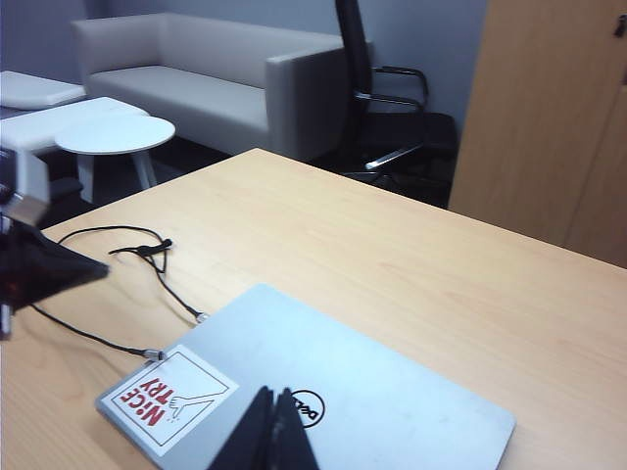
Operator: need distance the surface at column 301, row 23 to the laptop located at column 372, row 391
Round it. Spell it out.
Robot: nine feet
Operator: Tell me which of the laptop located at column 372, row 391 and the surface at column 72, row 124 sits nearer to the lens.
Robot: the laptop located at column 372, row 391
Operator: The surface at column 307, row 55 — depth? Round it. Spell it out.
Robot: seven feet
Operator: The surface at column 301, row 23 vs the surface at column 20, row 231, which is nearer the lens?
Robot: the surface at column 20, row 231
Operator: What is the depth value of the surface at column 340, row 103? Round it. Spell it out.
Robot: eight feet
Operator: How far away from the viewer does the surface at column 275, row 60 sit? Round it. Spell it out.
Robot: seven feet
